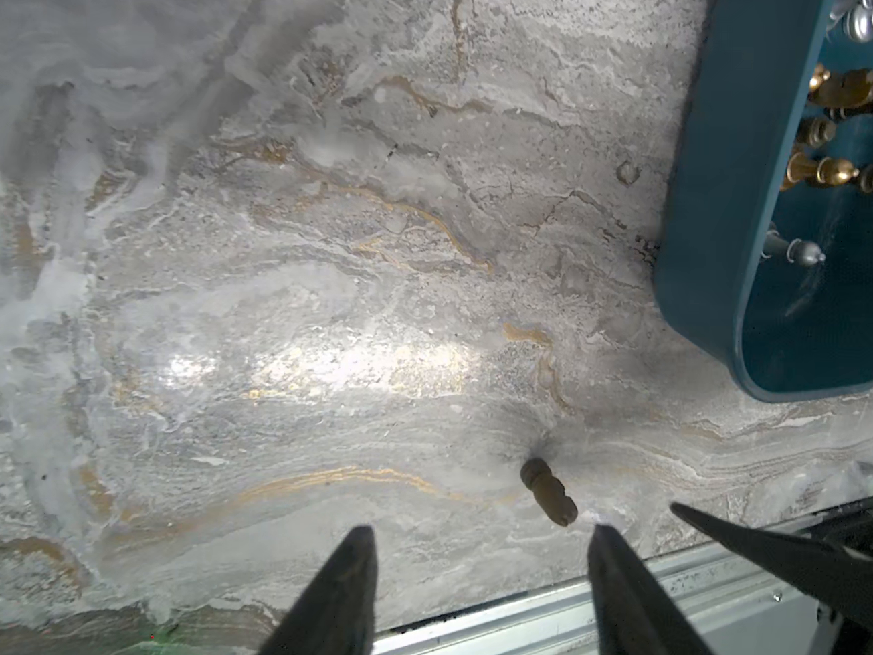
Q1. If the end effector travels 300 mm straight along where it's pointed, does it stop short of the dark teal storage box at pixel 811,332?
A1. no

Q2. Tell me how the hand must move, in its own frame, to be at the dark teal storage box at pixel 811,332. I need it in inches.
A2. 7.9 in right, 2.2 in down, 7.0 in forward

